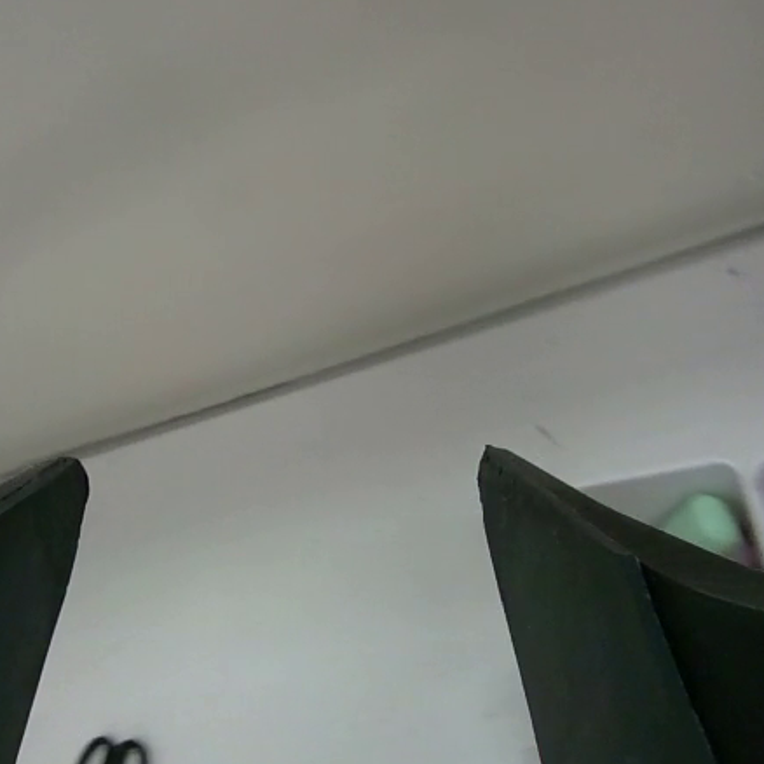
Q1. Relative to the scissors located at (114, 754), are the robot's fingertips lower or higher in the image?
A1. higher

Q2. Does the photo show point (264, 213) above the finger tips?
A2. yes

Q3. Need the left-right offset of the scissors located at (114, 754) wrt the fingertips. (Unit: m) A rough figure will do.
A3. left by 0.13 m

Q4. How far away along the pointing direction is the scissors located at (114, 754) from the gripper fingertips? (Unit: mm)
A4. 25 mm

